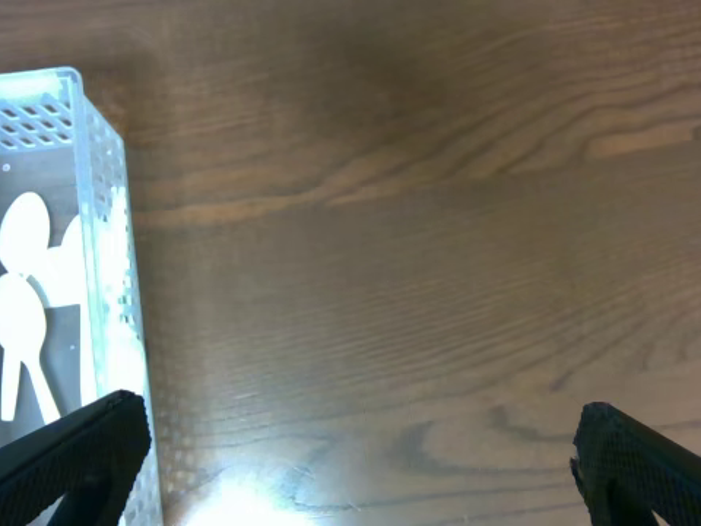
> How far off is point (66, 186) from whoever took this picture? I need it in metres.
0.37 m
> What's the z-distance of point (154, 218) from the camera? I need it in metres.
0.37 m
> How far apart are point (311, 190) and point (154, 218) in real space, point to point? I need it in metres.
0.13 m
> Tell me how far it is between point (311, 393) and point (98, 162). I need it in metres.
0.22 m
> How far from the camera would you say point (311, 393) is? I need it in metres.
0.36 m
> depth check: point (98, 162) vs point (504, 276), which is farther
point (504, 276)
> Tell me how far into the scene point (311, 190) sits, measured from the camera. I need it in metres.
0.38 m
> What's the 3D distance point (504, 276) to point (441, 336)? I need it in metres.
0.07 m
